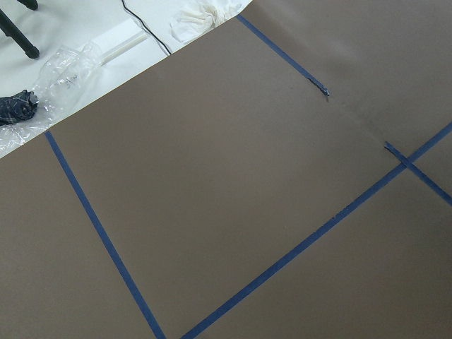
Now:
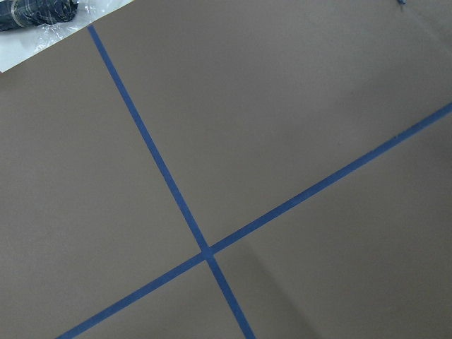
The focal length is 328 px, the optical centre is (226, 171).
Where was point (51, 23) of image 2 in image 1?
[11, 123]
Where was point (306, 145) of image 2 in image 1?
[255, 232]
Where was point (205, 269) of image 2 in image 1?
out of view
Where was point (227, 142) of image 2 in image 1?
[181, 235]
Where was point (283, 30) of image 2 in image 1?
[226, 125]
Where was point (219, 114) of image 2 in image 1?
[173, 208]
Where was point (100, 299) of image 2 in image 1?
out of view
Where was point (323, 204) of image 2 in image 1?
[276, 290]
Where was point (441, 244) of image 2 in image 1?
[386, 319]
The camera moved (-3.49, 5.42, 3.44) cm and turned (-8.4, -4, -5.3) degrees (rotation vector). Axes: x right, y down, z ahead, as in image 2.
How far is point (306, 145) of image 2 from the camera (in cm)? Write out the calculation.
Match in image 1: (255, 232)
Lens distortion: small
Without the rotation = (255, 232) rotated by (8.4, 4, 5.3) degrees = (274, 187)
Shift in y = 187 - 145 = 42 px
Pixels from centre = 187 - 171 = 16 px
Depth = (focal length * move down - pixels from centre * move ahead) / shift = (328 * 5.42 - 16 * 3.44) / 42 = (1777.76 - 55.04) / 42 = 1722.72 / 42 = 41.0 cm
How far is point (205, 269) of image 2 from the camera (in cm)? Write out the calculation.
Match in image 1: out of view, so can't triangulate
Depth by eye: about 37.9 cm
